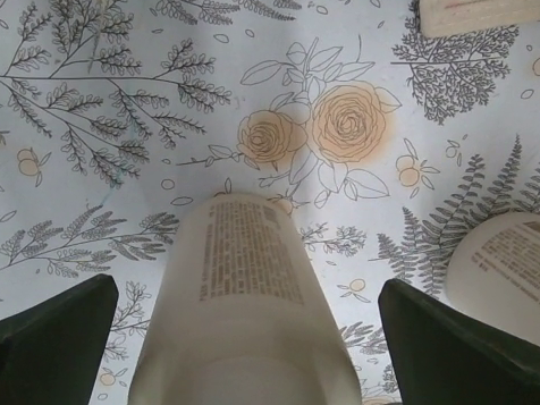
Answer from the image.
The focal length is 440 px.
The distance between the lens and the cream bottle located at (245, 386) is 0.104 meters.
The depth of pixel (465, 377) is 0.089 meters.
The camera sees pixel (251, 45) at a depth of 0.210 meters.
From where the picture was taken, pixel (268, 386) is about 0.104 meters away.
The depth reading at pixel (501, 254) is 0.215 meters.
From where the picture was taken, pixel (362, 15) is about 0.210 meters away.
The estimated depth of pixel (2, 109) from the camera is 0.208 meters.
